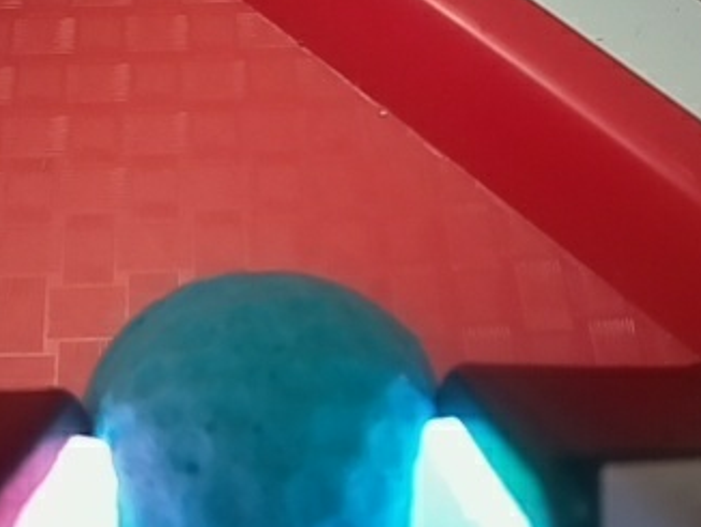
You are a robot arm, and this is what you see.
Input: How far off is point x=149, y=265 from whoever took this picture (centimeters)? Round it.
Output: approximately 9 centimeters
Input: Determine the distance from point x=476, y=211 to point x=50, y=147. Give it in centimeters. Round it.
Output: approximately 6 centimeters
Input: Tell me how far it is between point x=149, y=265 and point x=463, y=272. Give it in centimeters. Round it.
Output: approximately 4 centimeters
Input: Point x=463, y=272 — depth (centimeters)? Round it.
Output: approximately 10 centimeters
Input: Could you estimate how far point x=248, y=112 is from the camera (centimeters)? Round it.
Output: approximately 10 centimeters
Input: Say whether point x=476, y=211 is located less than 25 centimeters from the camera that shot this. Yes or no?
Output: yes
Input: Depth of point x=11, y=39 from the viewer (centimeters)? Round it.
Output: approximately 10 centimeters
